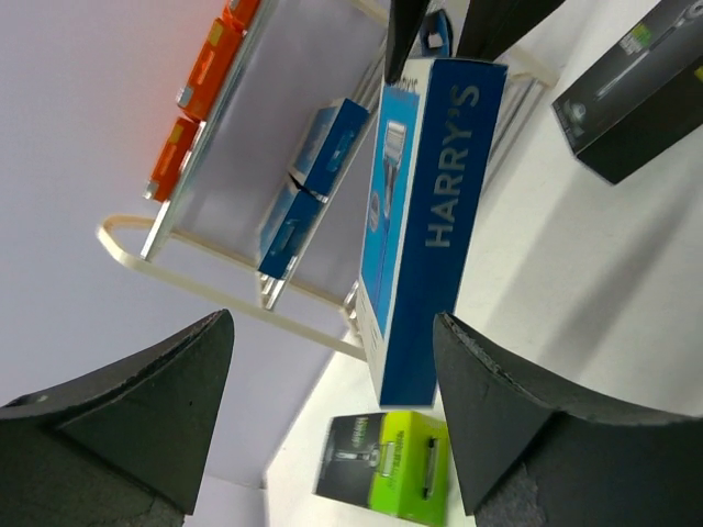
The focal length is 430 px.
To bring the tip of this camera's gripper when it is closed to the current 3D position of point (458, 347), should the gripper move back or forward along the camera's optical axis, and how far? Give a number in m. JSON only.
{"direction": "back", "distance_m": 0.034}

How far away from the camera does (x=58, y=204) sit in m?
0.625

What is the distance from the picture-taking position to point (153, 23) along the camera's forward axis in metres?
0.582

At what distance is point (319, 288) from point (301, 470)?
1.010 ft

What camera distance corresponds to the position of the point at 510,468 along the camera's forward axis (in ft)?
0.261

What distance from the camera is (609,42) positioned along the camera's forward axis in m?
0.481

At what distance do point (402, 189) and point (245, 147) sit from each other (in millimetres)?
502

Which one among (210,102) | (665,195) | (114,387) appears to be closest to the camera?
(114,387)

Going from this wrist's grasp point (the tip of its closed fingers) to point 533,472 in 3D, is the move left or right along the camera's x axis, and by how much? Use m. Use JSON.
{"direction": "right", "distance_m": 0.035}

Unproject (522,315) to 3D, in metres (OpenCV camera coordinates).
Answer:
(0.172, 0.047, 0.428)

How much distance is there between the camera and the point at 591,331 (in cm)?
35.2

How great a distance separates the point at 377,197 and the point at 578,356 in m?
0.218

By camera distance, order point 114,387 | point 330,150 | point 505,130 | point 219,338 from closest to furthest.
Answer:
1. point 114,387
2. point 219,338
3. point 330,150
4. point 505,130

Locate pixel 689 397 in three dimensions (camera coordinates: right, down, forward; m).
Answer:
(0.216, 0.082, 0.271)

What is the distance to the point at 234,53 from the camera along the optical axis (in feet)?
1.502

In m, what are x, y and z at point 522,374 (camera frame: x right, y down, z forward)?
(0.036, 0.022, 0.090)

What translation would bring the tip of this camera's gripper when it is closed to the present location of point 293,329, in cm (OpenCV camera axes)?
(-6.8, 6.4, 42.3)

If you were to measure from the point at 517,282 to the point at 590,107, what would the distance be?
0.178 meters

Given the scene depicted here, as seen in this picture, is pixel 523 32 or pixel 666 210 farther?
pixel 666 210

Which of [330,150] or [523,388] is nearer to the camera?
[523,388]

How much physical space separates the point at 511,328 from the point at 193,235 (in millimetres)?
497

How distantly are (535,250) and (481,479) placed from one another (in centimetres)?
39.5

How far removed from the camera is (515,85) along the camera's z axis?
0.600 m

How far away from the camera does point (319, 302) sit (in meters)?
0.768

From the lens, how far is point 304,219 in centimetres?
52.7

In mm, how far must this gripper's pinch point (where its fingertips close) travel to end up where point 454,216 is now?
94

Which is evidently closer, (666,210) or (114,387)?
(114,387)
